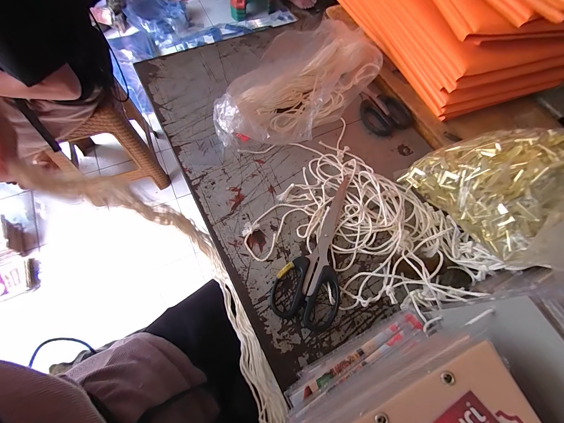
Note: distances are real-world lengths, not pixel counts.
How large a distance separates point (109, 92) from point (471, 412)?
43.24 inches

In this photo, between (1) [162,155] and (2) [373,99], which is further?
(1) [162,155]

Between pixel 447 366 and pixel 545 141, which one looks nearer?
pixel 447 366

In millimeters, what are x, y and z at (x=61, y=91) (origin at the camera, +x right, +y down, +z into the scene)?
(-566, -308, 662)

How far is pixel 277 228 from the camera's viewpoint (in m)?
0.327

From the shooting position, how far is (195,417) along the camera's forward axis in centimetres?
35.9

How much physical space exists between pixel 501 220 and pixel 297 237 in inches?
7.98

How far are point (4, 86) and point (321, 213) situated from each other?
80.0 centimetres

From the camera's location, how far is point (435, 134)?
1.296 feet

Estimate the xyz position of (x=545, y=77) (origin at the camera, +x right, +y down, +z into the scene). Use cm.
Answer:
(36.8, -18.7, 36.1)

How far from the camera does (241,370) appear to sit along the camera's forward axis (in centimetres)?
39.2

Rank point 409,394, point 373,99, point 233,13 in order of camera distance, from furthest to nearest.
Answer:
point 233,13, point 373,99, point 409,394

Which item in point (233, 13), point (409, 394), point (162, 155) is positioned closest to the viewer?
point (409, 394)

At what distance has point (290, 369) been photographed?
10.53 inches

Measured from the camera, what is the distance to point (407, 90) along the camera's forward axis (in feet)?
1.389

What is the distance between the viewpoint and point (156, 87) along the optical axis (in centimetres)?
40.4

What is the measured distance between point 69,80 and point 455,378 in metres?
0.935

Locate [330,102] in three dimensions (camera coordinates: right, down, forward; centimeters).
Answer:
(7.8, -17.5, 41.3)

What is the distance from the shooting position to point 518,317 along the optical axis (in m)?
0.202

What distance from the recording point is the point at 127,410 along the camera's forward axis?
31.3cm

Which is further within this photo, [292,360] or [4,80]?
[4,80]

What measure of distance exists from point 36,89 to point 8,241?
0.742 meters

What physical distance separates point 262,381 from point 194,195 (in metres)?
0.279
